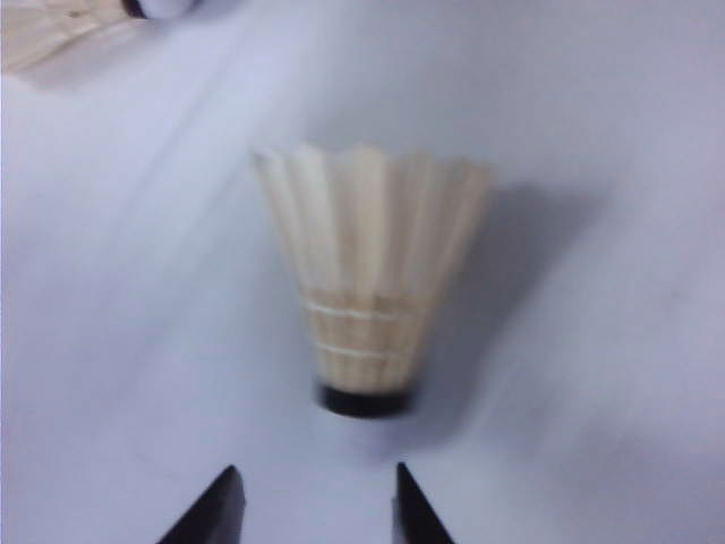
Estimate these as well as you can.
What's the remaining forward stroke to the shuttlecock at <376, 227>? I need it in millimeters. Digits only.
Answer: 50
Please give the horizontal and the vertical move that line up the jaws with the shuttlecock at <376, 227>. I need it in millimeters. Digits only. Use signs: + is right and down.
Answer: [10, -25]
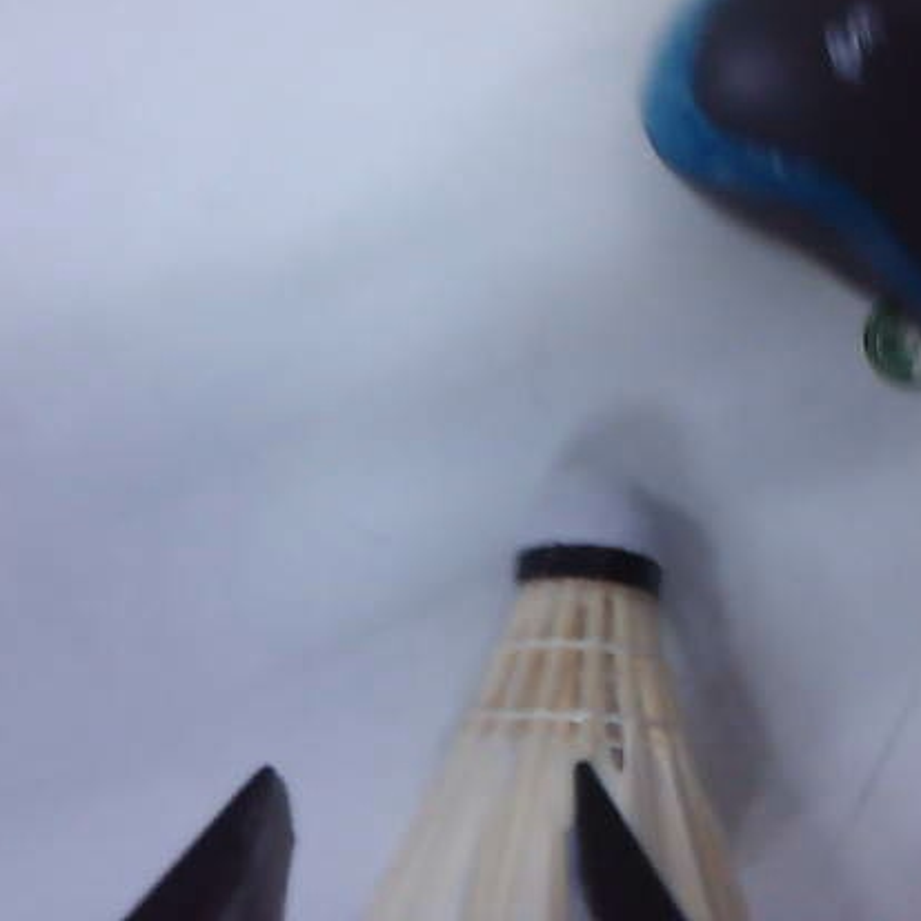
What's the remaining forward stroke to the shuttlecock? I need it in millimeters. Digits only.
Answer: 49
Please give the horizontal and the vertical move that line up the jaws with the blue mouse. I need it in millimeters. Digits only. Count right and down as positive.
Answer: [60, -32]
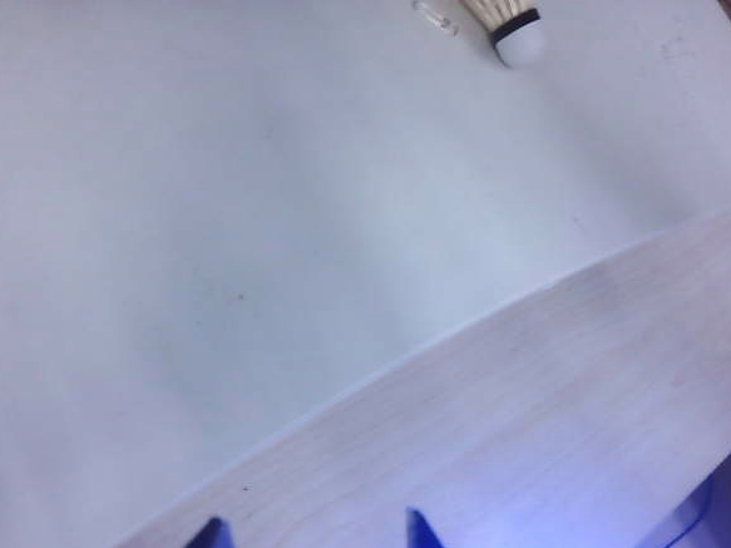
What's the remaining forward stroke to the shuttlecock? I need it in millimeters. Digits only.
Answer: 281
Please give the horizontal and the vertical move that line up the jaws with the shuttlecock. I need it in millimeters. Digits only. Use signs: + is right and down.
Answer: [81, -61]
